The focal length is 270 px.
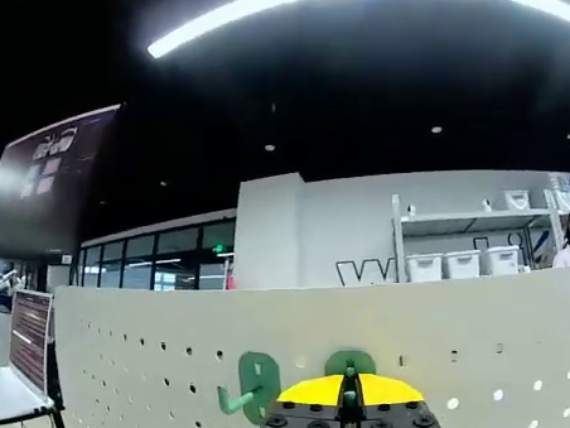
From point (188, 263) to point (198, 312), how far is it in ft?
13.291

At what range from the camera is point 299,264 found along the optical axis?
2.670m

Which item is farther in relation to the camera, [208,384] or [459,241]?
[459,241]

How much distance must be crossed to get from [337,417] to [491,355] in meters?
0.085

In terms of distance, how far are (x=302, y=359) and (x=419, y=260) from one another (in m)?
1.969

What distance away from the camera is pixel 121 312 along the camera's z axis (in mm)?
179

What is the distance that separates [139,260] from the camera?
4.263 m

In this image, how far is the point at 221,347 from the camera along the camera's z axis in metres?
0.136

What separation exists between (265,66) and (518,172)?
2.949m

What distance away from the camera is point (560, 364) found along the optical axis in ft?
0.206

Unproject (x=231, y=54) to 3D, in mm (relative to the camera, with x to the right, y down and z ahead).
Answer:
(-464, -1192, 1731)

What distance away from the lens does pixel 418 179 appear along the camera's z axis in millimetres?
2644

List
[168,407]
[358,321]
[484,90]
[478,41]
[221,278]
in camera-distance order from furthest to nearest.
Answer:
[221,278] > [484,90] > [478,41] > [168,407] > [358,321]

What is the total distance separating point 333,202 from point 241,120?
1.321 meters

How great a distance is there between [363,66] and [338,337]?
2.061 meters

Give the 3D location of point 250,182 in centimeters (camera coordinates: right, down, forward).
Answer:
(-41.7, -37.5, 314.2)

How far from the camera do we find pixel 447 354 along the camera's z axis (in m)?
0.093

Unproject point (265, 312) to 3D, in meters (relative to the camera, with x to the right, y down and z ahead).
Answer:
(-0.012, 0.051, 0.133)

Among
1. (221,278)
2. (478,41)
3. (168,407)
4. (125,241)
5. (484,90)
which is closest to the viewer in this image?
(168,407)

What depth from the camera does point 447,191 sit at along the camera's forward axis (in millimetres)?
2479

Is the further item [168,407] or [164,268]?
[164,268]

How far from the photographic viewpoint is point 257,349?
0.421 ft

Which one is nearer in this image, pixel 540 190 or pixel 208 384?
pixel 208 384
